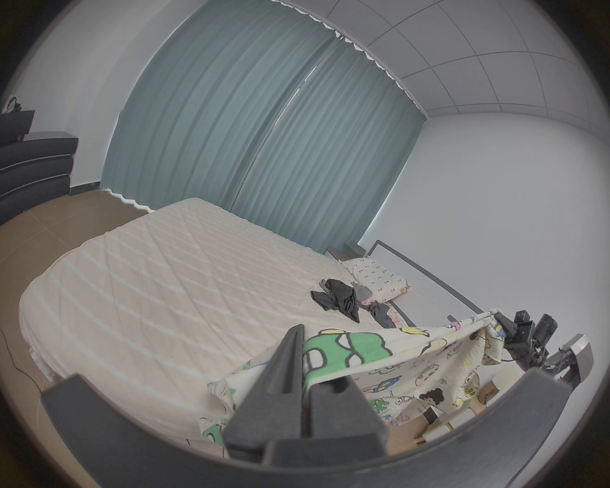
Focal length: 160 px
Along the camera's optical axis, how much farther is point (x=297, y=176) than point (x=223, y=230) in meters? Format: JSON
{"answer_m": 0.69}
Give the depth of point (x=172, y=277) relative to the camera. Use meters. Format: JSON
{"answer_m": 0.45}
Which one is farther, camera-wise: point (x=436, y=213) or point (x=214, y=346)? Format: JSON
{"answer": "point (x=436, y=213)"}
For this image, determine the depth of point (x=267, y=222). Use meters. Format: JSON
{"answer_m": 1.79}
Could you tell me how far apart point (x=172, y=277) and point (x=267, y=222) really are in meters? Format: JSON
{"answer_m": 1.39}
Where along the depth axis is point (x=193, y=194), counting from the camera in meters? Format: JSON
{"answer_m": 1.45}
